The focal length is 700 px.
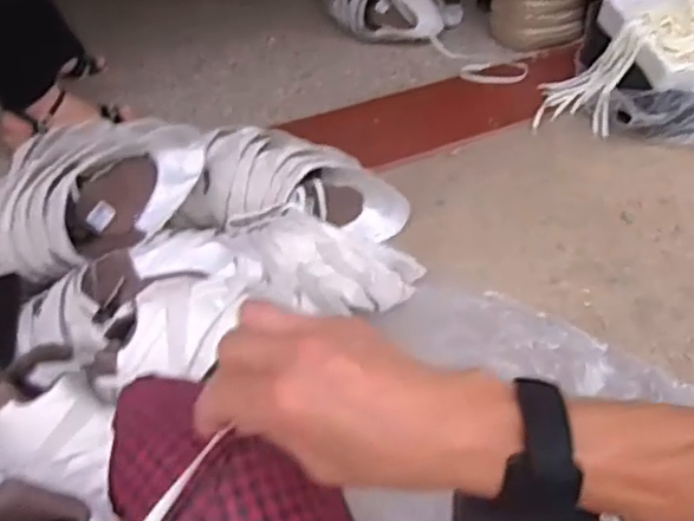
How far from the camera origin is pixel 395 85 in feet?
4.715

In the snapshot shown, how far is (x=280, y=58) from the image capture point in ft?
4.877

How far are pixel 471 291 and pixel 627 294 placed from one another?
246mm

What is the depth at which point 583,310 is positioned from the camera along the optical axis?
40.53 inches

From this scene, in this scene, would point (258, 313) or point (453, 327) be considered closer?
point (258, 313)

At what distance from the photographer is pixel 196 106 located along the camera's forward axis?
1346 millimetres

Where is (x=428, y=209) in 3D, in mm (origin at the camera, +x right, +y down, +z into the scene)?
(134, -86, 1133)

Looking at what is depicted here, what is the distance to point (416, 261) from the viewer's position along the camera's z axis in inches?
40.39

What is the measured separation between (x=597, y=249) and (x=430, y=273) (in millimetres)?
275

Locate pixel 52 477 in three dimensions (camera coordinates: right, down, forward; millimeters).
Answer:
(-271, 195, 714)

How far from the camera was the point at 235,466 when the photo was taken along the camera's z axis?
430 millimetres

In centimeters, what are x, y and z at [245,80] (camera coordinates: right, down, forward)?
(-20.7, -37.2, 142.0)

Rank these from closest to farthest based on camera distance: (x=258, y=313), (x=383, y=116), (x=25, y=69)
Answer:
1. (x=258, y=313)
2. (x=25, y=69)
3. (x=383, y=116)

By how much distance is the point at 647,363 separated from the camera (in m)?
0.950

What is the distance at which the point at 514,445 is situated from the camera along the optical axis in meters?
0.329

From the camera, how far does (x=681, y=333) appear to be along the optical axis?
1020 millimetres

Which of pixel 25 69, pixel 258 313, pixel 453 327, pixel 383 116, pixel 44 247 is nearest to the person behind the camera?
pixel 258 313

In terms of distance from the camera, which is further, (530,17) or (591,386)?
(530,17)

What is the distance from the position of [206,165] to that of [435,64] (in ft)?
2.211

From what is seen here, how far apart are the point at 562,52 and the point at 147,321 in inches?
42.24

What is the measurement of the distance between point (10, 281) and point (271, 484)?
578 millimetres

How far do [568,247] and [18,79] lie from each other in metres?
0.933

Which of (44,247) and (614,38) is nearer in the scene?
(44,247)
